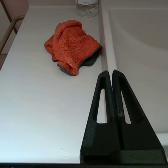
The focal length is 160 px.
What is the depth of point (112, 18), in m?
0.41
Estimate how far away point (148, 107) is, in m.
0.34
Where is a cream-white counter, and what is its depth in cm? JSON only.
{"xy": [33, 97], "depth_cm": 30.1}
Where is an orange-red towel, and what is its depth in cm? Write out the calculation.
Position in the image: (72, 46)
Endpoints: (55, 29), (88, 66)
Apparent span = sqrt((88 - 55)^2 + (66 - 29)^2) = 50 px
True span: about 10.2 cm
Depth = focal length * true span / apparent span = 160 * 10.2 / 50 = 32.6 cm
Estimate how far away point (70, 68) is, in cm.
32.3
